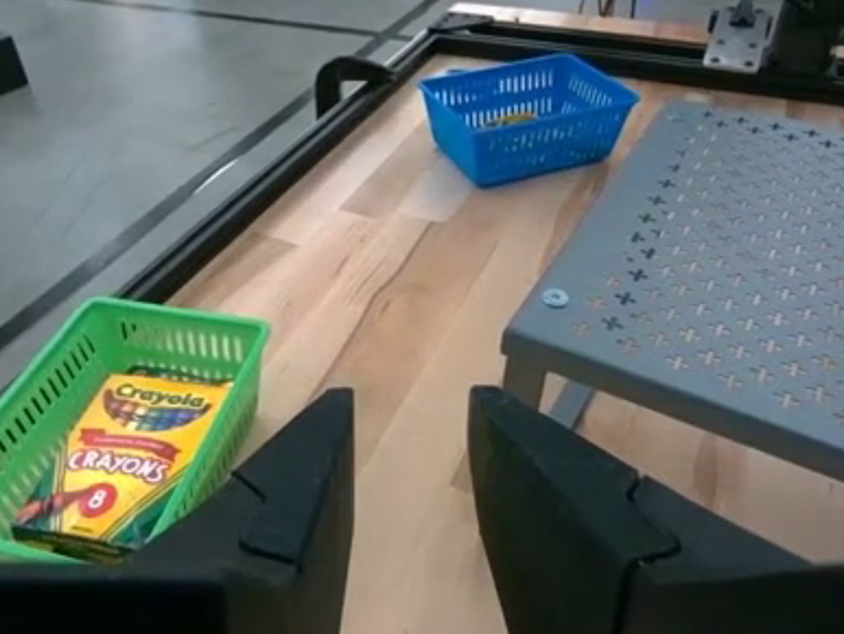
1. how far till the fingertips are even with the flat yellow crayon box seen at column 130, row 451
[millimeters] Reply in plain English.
199 mm forward.
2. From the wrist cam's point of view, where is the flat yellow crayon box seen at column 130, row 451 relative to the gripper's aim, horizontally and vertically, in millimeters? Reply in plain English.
Move the gripper 117 mm left and 137 mm down.
